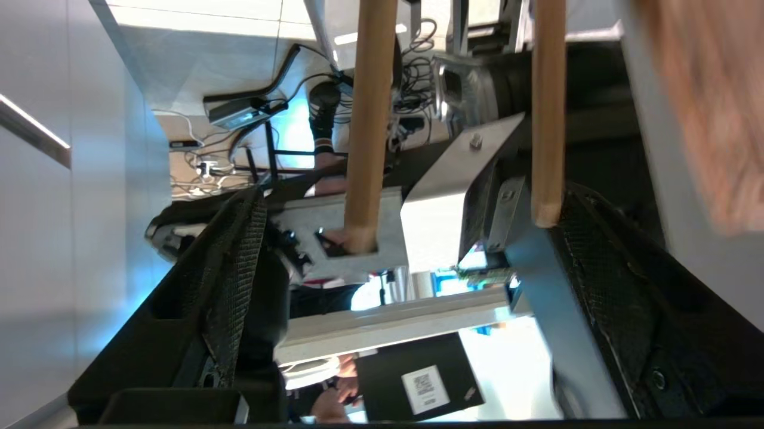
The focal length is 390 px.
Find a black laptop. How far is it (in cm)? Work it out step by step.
Pixel: (418, 381)
Endpoints: (362, 393), (470, 367)
Span in pixels = sqrt((470 - 362)^2 + (393 - 367)^2) = 111 px
Real span: about 29.2 cm
Distance from the camera = focal length * real span / span in pixels = 390 * 29.2 / 111 = 102.6 cm
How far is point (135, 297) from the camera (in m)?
0.838
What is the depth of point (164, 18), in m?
0.930
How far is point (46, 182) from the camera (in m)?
0.505
